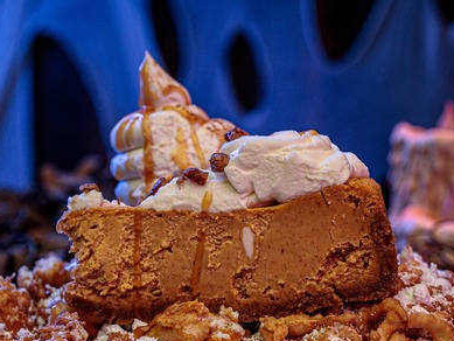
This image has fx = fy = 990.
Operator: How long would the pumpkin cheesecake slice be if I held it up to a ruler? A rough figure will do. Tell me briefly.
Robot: The span of the pumpkin cheesecake slice along its longest direction is 12 cm.
